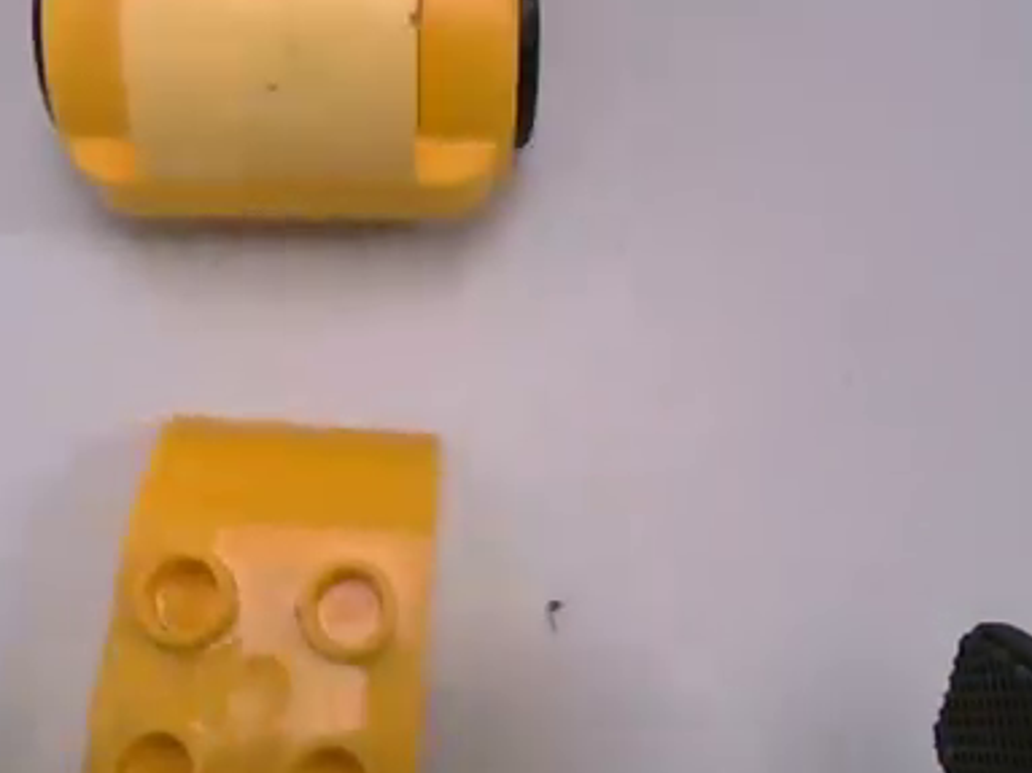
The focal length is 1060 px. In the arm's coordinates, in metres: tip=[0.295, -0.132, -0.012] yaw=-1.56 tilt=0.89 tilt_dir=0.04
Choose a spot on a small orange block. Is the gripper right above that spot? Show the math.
Small orange block: pixel (257, 704)
Going straight down, the gripper lands at: (446, 696)
Gap right in the picture ~ -0.018 m
Gap up in the picture ~ -0.001 m
Picture right, in the arm's axes = (cos(yaw), sin(yaw)) = (cos(-1.56), sin(-1.56)) = (0.011, -1.000)
Picture up, in the arm's axes = (-sin(yaw), cos(yaw)) = (1.000, 0.011)
Move = gap right * picture right + gap up * picture up = -0.018 * (0.011, -1.000) + (-0.001) * (1.000, 0.011) = (-0.001, 0.018) m
New position = tip + move = (0.295, -0.132) + (-0.001, 0.018) = (0.294, -0.114) m
Distance to move = sqrt((-0.001)**2 + 0.018**2) = 0.018 m
Lined up (within 0.02 m)? 0.018 < 0.02, so yes
